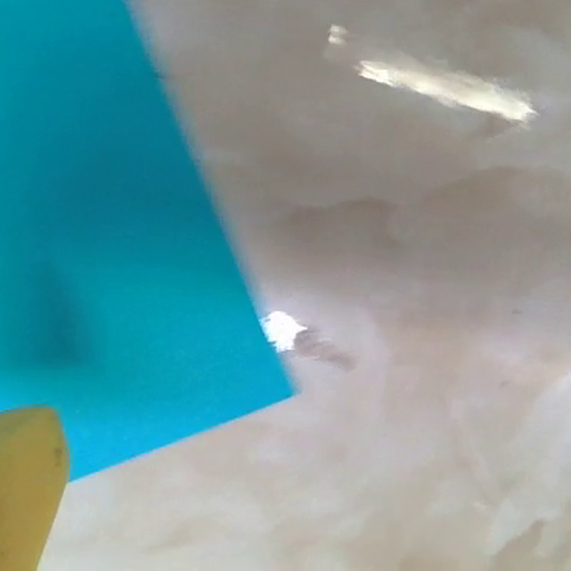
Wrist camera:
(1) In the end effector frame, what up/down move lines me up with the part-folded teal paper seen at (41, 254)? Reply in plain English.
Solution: Go 2.1 centimetres up.
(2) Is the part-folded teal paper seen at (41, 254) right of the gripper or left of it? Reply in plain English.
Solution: Confirmed: left.
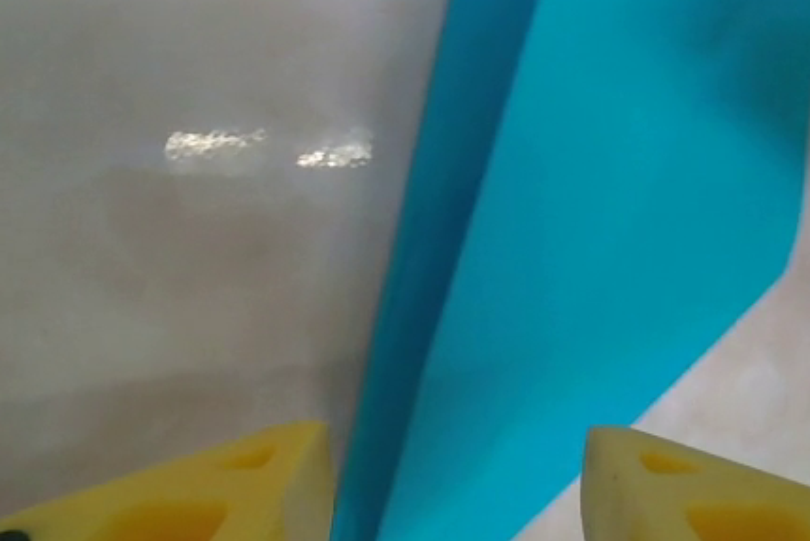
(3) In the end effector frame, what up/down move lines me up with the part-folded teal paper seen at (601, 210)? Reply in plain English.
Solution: Go 0.6 centimetres up.
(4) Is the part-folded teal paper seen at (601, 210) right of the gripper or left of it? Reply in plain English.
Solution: Confirmed: right.
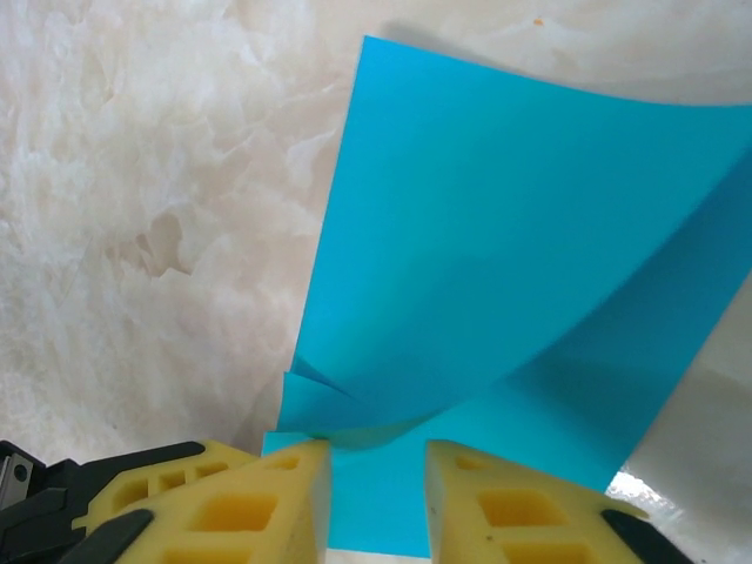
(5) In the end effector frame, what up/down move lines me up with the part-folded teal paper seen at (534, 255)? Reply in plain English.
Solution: Go 3.3 centimetres up.
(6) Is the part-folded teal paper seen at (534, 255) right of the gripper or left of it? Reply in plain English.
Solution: Confirmed: right.
